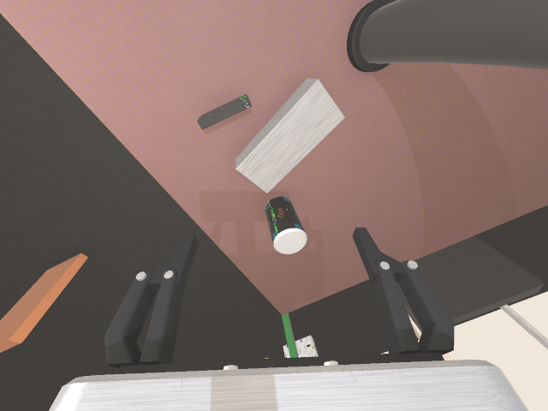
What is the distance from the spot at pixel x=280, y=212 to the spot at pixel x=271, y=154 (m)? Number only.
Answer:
0.119
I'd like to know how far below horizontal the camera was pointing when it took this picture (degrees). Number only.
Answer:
55
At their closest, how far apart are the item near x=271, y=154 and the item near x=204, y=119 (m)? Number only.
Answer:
0.046
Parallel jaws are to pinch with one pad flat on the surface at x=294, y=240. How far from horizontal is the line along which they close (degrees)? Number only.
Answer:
90
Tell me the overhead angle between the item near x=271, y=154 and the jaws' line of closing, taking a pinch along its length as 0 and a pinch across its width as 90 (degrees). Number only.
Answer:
43
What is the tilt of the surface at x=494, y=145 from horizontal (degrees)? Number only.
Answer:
0
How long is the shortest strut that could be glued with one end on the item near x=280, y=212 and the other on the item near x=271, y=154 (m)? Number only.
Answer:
0.046
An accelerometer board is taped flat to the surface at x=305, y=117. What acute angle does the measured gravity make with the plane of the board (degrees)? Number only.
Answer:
90
